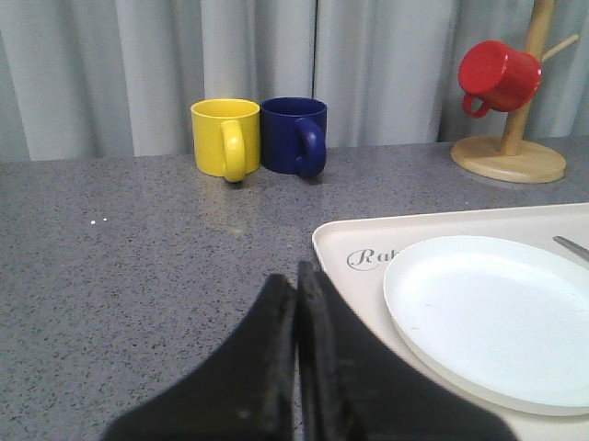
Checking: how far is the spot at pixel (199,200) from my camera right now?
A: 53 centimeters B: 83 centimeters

A

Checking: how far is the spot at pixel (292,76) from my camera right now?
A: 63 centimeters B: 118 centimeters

A

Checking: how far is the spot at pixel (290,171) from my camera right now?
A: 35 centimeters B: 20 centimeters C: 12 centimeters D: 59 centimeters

D

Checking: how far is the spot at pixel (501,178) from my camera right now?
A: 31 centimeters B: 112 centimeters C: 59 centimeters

C

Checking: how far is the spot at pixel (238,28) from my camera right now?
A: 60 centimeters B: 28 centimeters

A

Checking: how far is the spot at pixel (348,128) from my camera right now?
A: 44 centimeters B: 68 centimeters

B

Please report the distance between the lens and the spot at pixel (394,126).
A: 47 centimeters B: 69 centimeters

B

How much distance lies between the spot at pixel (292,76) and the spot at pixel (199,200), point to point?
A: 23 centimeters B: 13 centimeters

A

